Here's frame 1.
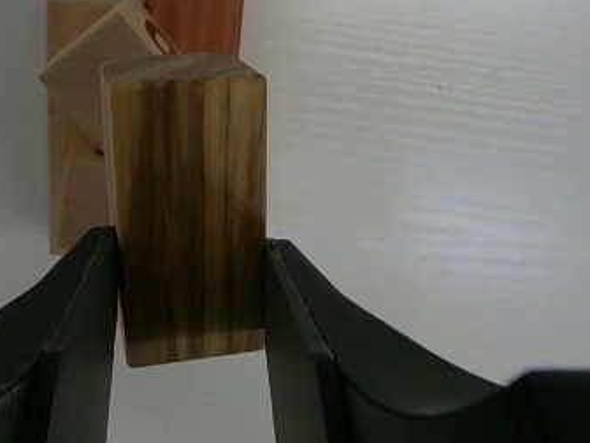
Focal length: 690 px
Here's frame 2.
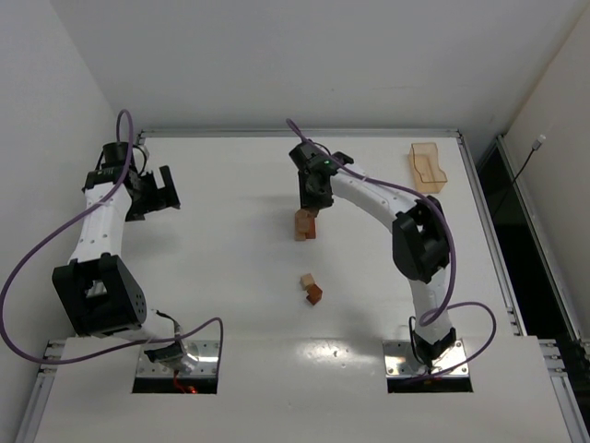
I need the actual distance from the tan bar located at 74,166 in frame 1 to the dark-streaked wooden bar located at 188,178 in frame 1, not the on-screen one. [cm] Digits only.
10.7
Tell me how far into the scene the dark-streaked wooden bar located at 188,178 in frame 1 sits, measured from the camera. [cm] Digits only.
12.8
